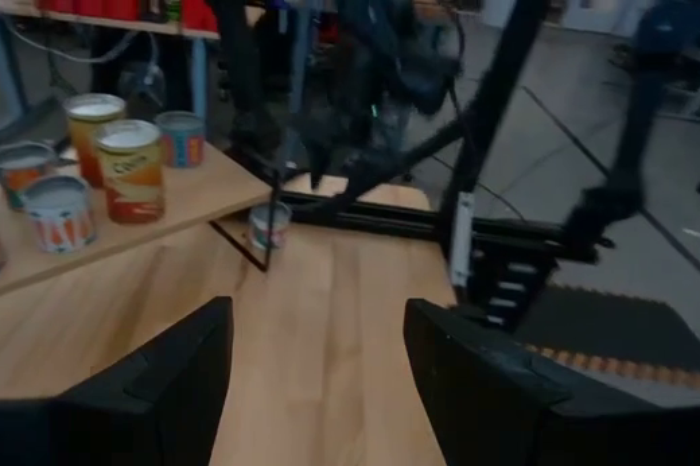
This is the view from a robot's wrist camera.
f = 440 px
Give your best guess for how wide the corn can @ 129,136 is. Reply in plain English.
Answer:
The corn can @ 129,136 measures 6.2 cm across.
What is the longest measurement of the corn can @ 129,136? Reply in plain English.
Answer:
Measured end to end, the corn can @ 129,136 is approximately 11.5 cm.
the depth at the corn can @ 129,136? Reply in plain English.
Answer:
The corn can @ 129,136 lies at roughly 46.5 cm from the camera.
